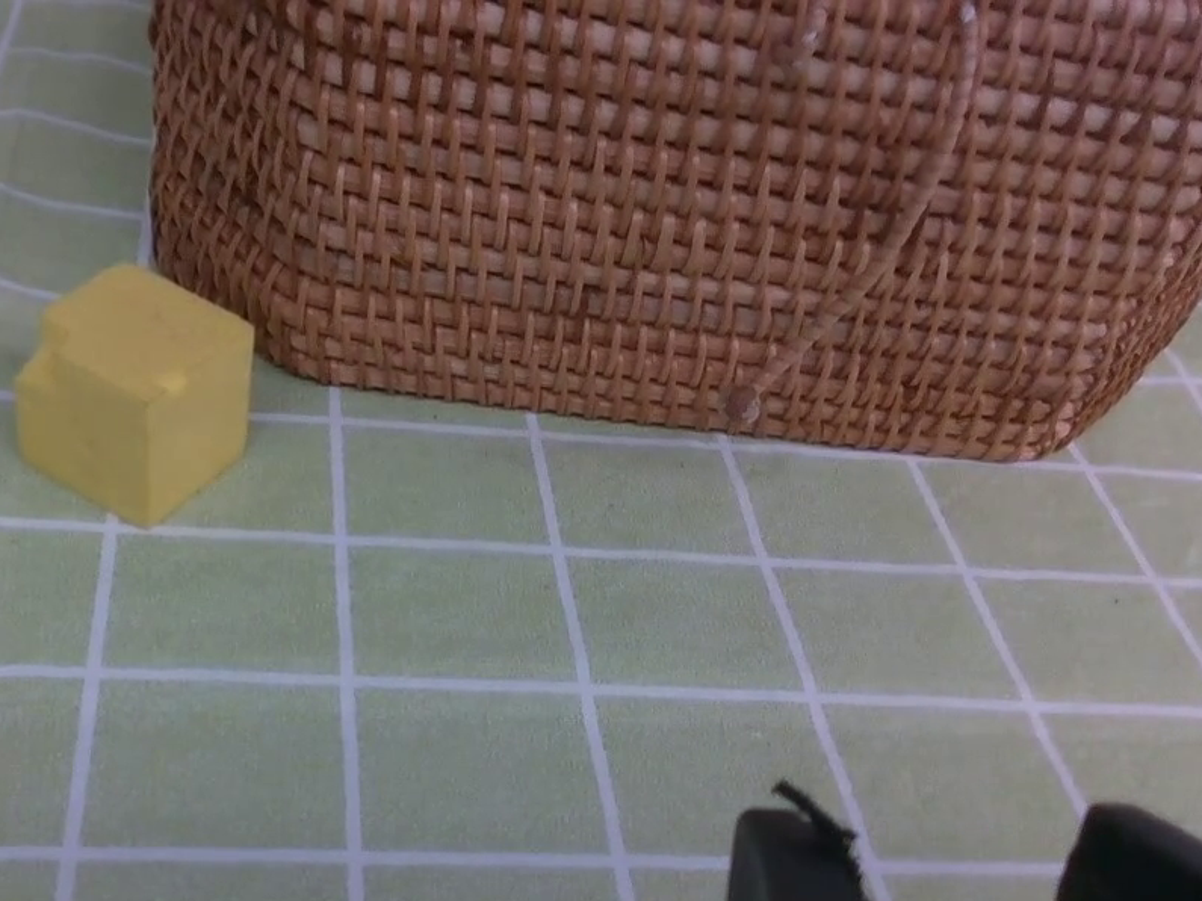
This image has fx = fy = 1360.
Would a small pan to the left move the basket at 808,221 closer to the edge of the picture?
A: no
B: yes
B
Which direction, left or right, would you tug the yellow cube at 129,387 to get it nearer the middle of the image?
A: left
B: right
B
If the camera panned right, would the basket at 808,221's distance from the centre of the view grow?
A: yes
B: no
B
